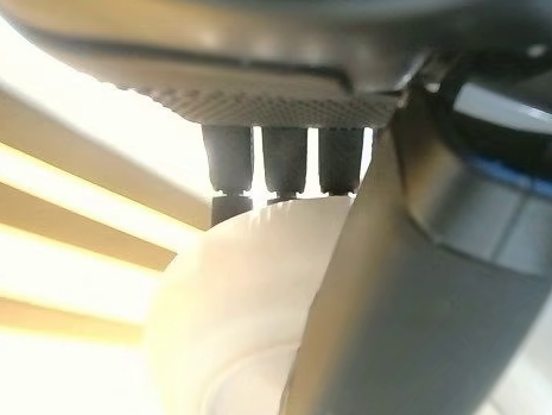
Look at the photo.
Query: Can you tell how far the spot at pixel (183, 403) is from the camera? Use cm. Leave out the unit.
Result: 11.0
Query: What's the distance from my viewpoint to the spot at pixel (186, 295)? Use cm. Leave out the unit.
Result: 11.2
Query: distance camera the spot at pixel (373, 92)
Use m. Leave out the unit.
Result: 0.064
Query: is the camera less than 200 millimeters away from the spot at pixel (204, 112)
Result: yes
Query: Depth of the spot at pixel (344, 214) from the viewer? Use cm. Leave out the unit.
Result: 10.0
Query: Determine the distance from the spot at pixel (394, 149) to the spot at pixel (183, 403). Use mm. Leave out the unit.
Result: 97
